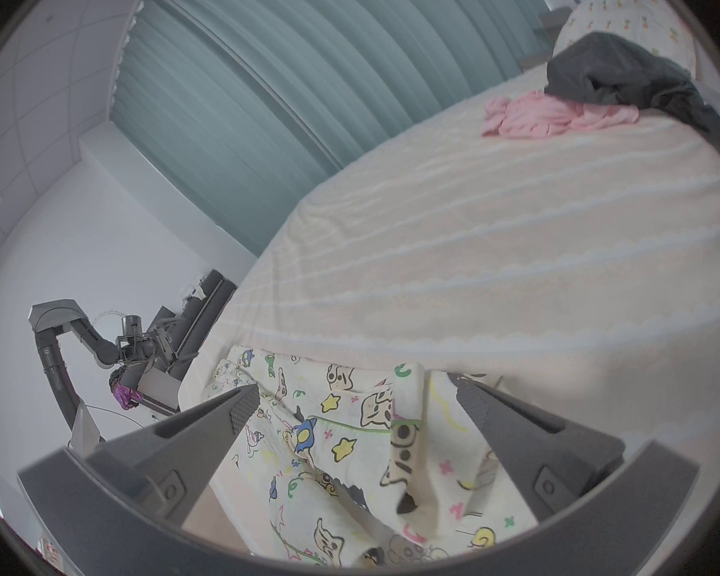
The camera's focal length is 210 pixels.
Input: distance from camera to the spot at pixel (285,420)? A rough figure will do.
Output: That's 23 cm.
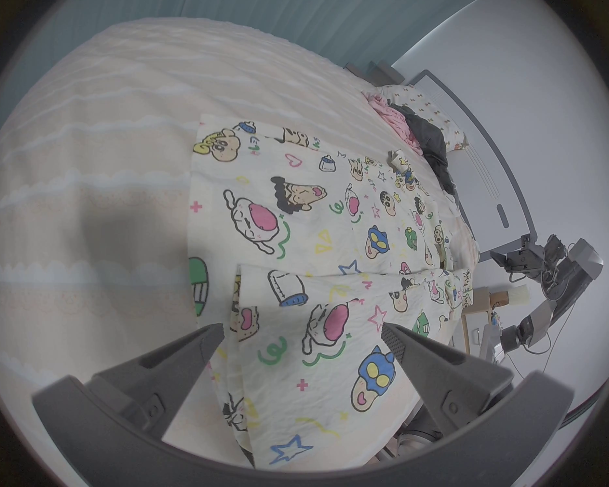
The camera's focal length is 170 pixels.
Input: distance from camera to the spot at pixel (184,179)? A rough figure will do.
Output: That's 11 cm.
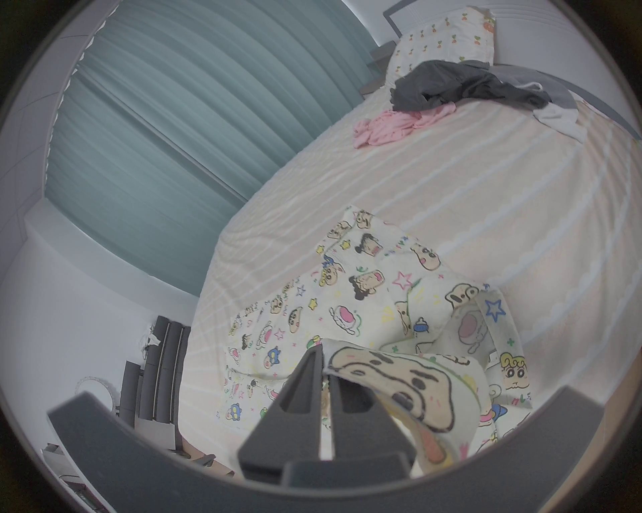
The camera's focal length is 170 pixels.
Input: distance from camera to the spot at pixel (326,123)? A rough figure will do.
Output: That's 114 cm.
